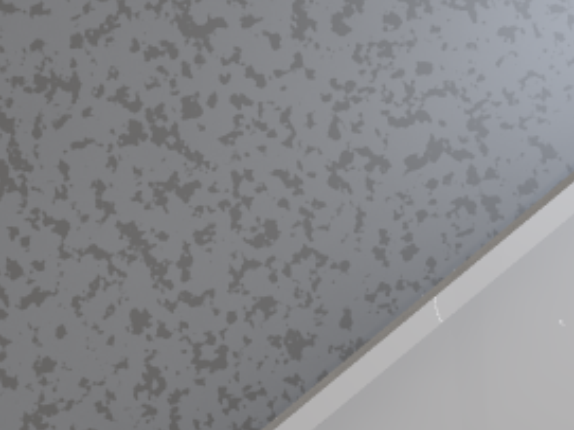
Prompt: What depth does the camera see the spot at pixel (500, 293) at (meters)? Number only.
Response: 0.141

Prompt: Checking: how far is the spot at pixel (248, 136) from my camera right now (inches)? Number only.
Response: 6.1

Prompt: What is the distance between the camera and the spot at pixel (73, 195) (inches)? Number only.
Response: 6.3

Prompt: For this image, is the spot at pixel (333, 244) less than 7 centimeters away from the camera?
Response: no

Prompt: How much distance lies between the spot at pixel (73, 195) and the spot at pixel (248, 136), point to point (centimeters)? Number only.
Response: 4.2

